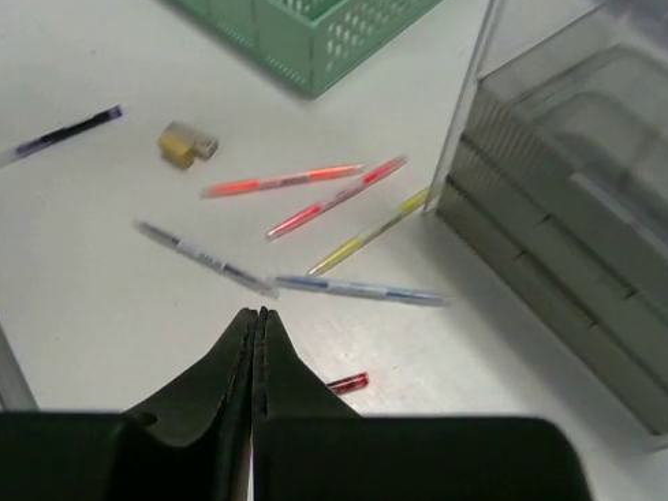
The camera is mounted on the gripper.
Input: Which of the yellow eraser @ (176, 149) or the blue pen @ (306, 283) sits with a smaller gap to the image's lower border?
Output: the blue pen
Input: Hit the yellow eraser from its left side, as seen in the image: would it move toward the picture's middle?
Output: yes
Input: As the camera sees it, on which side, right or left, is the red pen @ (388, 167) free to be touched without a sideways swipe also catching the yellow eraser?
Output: right
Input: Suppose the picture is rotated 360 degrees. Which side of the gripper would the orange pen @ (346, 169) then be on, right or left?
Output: right
